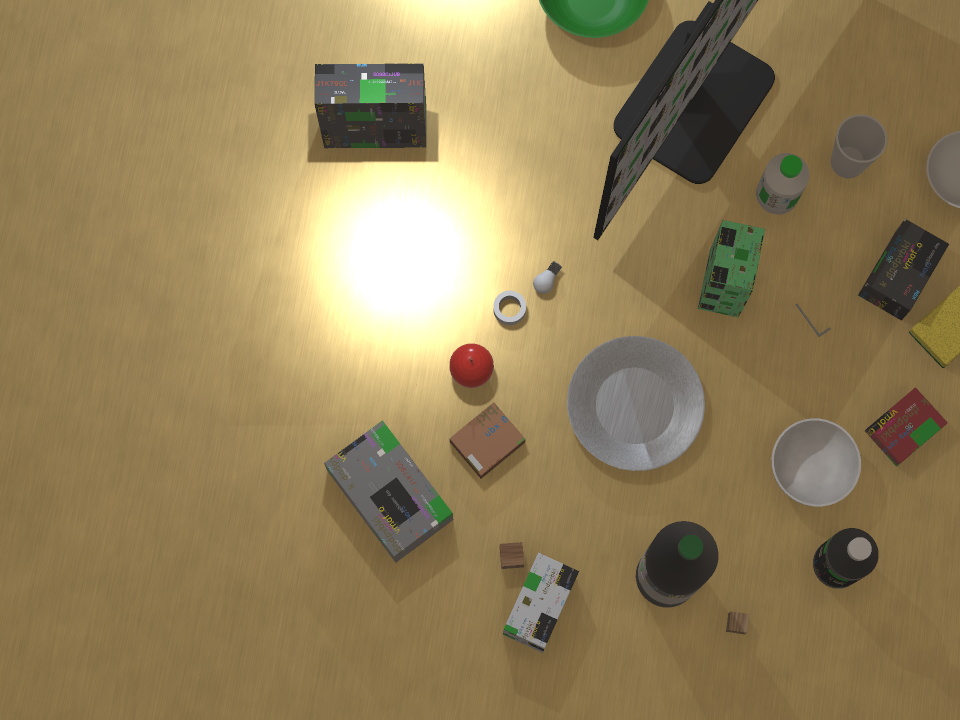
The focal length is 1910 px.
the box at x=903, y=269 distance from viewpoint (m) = 2.74
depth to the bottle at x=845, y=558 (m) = 2.56
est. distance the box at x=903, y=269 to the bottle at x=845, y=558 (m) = 0.45
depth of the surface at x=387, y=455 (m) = 2.67
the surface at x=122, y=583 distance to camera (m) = 2.69
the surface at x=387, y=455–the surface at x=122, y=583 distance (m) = 0.42
